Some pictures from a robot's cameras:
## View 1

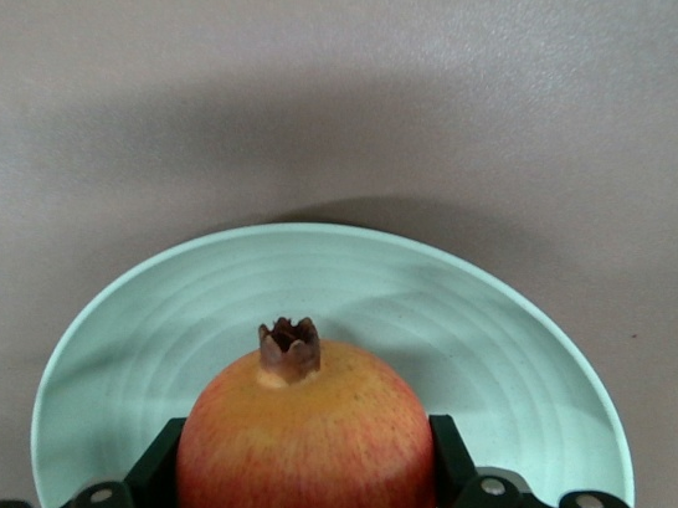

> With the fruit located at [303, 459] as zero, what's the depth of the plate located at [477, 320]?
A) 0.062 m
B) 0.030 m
A
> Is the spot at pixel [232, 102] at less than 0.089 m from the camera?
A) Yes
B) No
B
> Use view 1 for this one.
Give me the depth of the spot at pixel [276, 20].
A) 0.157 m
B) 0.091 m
A
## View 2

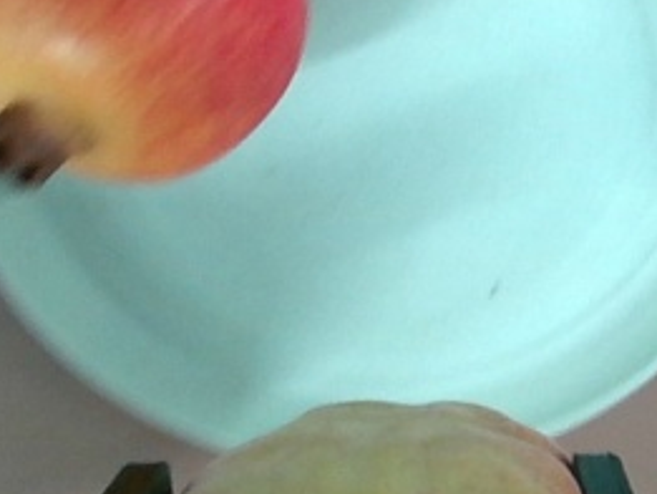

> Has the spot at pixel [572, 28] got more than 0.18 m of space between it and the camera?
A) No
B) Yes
B
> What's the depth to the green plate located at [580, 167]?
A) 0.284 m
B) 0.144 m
A
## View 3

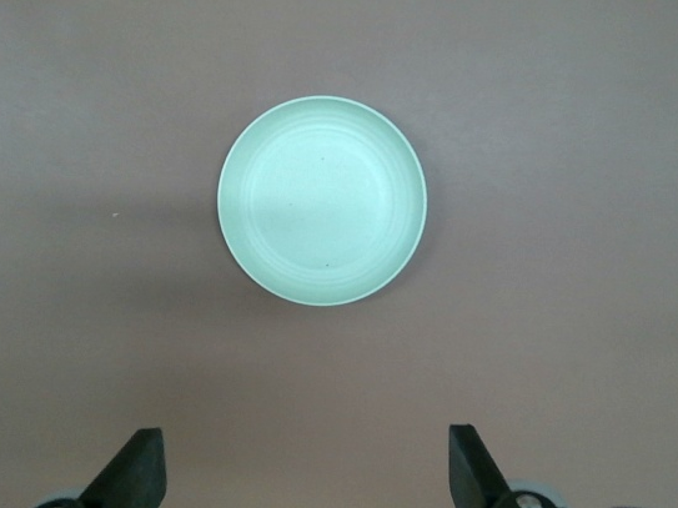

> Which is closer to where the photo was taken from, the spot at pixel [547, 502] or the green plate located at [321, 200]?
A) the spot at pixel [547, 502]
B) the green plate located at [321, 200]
A
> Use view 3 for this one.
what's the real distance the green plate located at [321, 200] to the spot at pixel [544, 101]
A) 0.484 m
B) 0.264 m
B
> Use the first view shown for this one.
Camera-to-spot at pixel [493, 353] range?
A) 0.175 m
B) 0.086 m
A
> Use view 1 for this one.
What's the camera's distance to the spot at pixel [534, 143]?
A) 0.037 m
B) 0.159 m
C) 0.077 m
B
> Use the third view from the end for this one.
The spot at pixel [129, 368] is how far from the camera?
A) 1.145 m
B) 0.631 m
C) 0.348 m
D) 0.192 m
D
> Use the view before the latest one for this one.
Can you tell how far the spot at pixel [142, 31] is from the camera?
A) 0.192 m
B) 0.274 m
A
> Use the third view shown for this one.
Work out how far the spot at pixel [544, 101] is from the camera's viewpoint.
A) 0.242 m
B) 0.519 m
B
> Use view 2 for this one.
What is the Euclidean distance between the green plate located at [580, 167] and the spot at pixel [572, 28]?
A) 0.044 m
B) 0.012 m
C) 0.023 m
A
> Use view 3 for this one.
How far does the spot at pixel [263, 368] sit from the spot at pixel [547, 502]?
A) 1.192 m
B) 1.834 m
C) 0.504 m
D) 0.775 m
C
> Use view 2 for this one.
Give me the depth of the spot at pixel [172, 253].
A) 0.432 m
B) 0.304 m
B
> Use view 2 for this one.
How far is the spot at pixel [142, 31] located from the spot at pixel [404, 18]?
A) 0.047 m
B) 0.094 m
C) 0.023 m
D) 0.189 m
B
